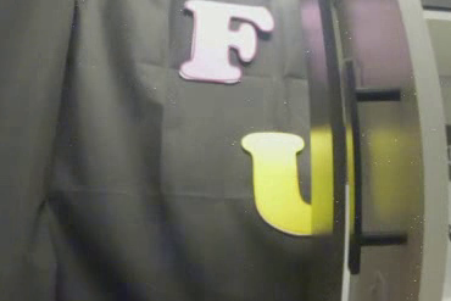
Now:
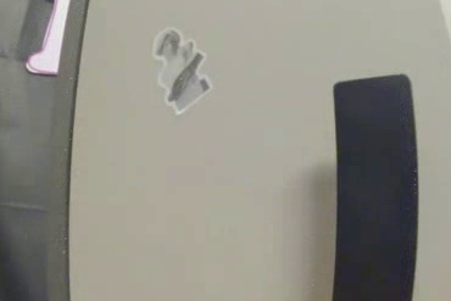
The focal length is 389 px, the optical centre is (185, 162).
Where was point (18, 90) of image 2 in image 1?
[177, 94]
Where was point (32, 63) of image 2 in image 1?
[184, 71]
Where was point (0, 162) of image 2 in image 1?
[171, 158]
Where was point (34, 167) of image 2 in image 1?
[203, 161]
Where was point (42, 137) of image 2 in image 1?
[206, 135]
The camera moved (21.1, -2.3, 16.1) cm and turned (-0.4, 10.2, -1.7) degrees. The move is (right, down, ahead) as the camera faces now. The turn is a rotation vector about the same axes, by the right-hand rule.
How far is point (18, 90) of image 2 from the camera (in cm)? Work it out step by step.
Match in image 1: (177, 94)
Lens distortion: too large to triangulate
Depth by eye ≈ 88.8 cm
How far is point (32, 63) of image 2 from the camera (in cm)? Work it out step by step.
Match in image 1: (184, 71)
Lens distortion: too large to triangulate
Depth by eye ≈ 91.7 cm
